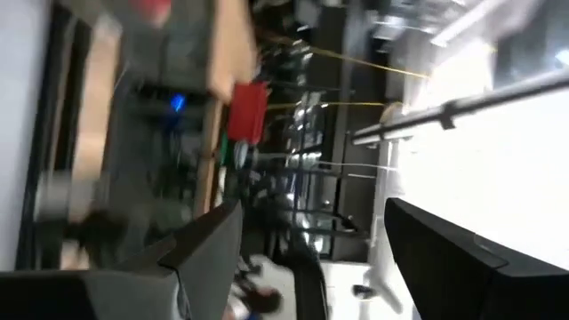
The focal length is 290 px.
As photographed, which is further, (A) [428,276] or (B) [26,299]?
(A) [428,276]

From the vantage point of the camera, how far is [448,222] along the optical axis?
8.0 cm

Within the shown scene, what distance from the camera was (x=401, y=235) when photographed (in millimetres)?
92

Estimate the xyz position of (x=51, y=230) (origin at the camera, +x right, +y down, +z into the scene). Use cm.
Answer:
(-38.9, 11.2, 46.9)

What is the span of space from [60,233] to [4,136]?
0.172m

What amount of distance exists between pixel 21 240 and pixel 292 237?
426 mm

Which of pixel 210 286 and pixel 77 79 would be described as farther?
pixel 77 79

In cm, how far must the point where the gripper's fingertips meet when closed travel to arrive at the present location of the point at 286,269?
39.8

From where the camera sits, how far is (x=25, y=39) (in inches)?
16.24

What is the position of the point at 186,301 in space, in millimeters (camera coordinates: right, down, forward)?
(-22, 30, 62)

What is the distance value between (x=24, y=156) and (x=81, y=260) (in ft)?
0.631

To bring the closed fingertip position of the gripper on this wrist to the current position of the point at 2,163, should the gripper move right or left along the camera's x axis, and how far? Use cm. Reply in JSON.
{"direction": "left", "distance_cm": 41.0}

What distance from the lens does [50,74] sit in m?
0.462

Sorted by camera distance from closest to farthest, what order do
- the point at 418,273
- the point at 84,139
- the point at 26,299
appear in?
the point at 26,299
the point at 418,273
the point at 84,139

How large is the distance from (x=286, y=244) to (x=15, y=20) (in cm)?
50.9

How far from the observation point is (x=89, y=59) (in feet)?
1.766

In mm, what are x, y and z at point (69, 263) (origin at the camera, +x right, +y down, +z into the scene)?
(-371, 172, 486)

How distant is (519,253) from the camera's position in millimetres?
63

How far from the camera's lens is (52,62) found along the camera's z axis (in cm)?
46.3

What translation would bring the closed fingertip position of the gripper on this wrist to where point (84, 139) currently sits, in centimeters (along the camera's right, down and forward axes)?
(-40.3, -6.5, 44.4)

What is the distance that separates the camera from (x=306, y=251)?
18.70 inches

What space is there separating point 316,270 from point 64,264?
424 mm

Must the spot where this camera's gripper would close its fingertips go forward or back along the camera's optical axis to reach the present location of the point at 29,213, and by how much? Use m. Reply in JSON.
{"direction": "forward", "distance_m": 0.343}

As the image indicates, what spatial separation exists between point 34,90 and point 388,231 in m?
0.556

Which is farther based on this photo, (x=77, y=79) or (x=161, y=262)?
(x=77, y=79)

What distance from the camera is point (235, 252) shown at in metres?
0.095

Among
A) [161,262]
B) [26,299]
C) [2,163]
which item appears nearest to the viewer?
[26,299]
